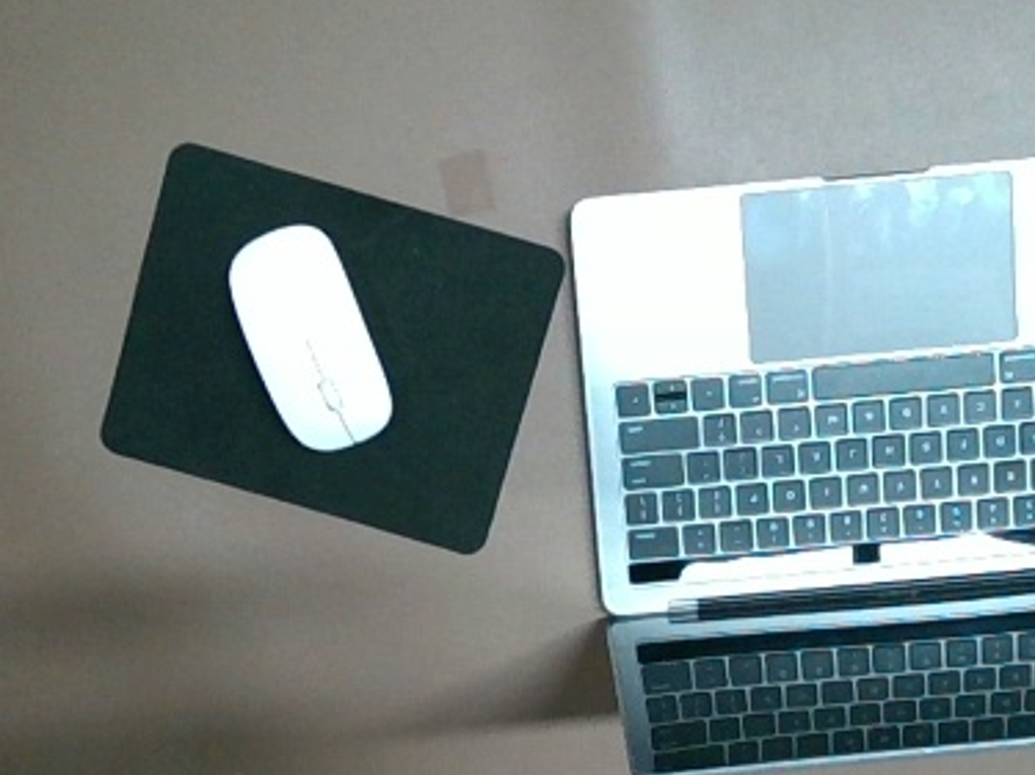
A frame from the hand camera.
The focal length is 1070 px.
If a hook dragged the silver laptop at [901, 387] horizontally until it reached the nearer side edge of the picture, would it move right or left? right
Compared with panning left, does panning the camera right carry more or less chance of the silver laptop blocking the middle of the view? more
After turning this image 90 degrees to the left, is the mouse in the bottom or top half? bottom
